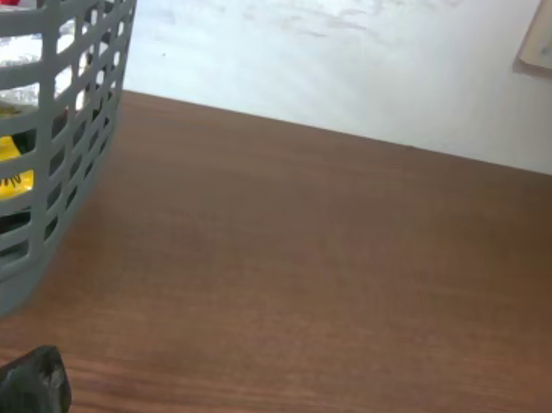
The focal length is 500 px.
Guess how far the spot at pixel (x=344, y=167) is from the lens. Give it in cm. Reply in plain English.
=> Estimated at 55 centimeters.
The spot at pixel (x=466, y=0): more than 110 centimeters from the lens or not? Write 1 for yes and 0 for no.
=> 0
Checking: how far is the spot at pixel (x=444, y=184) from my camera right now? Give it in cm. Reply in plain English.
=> Close to 57 centimeters.
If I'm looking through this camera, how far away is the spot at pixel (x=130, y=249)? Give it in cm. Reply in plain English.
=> Roughly 37 centimeters from the viewpoint.
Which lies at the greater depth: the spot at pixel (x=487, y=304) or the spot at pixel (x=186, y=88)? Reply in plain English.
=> the spot at pixel (x=186, y=88)
